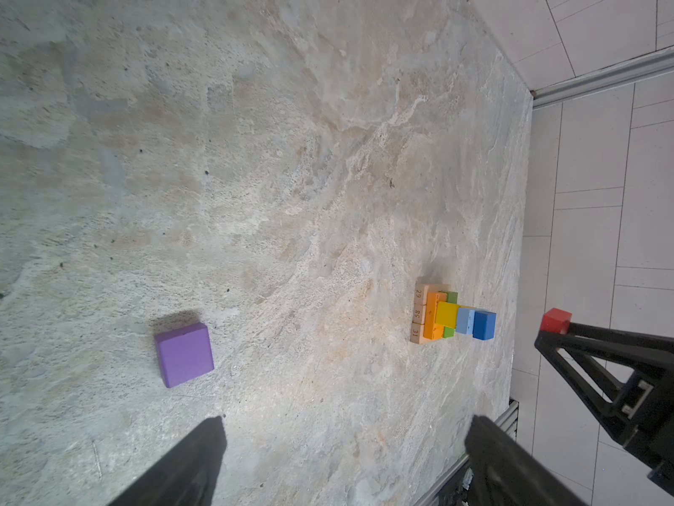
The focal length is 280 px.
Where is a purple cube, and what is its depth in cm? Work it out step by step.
Position in the image: (185, 346)
Endpoints: (178, 329), (192, 378)
Size in the image = sqrt((192 - 178)**2 + (378 - 329)**2) = 51 px
Physical size ~ 3.2 cm
Distance from the camera = focal length * physical size / size in the image = 280 * 3.2 / 51 = 17.6 cm
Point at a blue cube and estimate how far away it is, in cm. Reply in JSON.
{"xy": [482, 318], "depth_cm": 34.1}
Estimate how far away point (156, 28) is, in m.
0.17
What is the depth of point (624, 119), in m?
0.60
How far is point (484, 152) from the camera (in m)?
0.51
